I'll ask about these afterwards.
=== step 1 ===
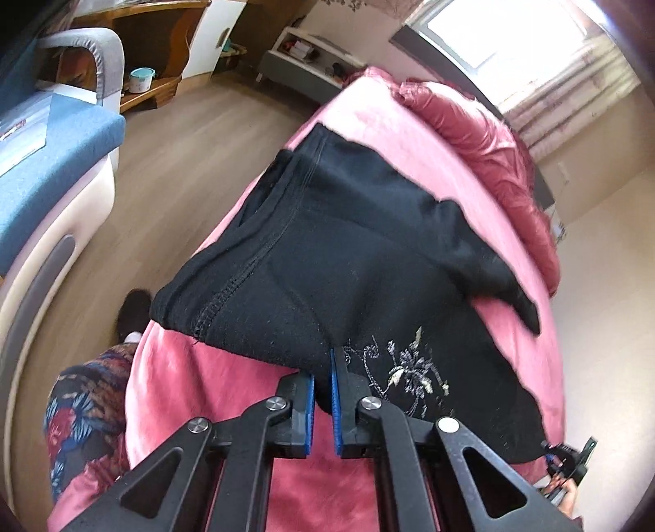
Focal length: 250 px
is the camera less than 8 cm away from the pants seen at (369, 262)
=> Nope
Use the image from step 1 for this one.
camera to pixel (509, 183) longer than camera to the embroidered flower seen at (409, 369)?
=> Yep
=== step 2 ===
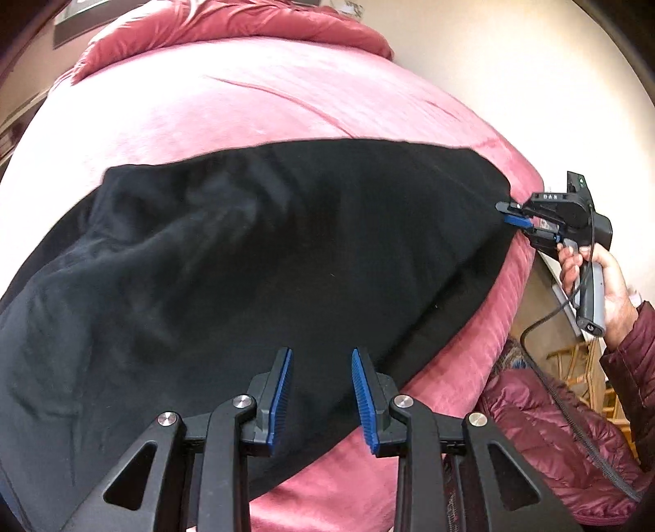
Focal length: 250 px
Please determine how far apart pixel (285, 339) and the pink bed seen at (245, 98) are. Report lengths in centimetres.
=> 40.3 cm
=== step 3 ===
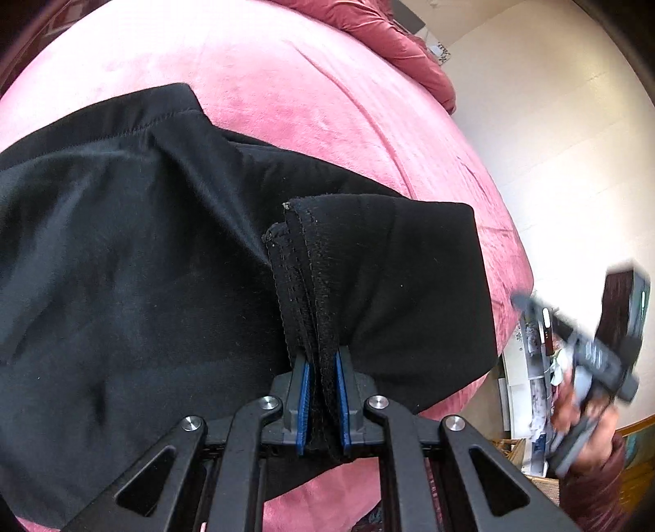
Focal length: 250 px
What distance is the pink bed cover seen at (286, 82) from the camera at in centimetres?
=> 23.4 cm
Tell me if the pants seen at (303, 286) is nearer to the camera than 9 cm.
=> Nope
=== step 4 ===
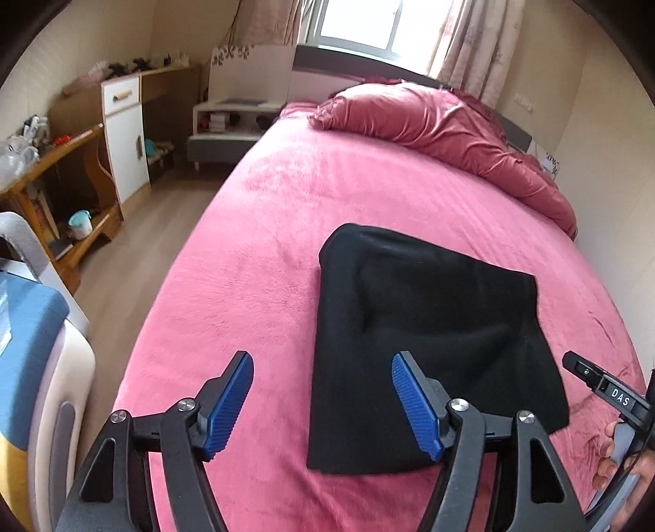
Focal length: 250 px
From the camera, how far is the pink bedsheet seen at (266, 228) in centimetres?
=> 34.3 cm
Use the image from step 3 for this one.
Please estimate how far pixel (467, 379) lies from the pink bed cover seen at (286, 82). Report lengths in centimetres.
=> 37.7 cm
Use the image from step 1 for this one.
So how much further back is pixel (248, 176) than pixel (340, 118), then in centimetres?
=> 42.6 cm
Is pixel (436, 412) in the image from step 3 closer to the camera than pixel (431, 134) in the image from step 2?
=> Yep
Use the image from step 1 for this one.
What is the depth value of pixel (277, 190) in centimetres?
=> 18.7 cm
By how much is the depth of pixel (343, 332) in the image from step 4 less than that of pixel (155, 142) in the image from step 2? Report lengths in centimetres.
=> 5.2 cm
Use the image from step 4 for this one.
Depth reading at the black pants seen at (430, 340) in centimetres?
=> 18.9 cm
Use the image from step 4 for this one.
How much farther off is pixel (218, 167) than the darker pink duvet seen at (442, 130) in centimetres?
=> 61.7 cm
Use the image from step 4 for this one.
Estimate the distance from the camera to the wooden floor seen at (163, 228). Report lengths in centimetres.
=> 96.1 cm
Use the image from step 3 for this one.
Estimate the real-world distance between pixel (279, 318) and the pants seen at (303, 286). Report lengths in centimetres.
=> 2.7 cm
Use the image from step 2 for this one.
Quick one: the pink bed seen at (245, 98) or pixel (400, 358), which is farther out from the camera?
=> The pink bed seen at (245, 98)
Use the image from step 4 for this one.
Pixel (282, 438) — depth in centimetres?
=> 17.5 cm
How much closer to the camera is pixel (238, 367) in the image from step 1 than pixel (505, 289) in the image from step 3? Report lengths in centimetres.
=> 33.6 cm
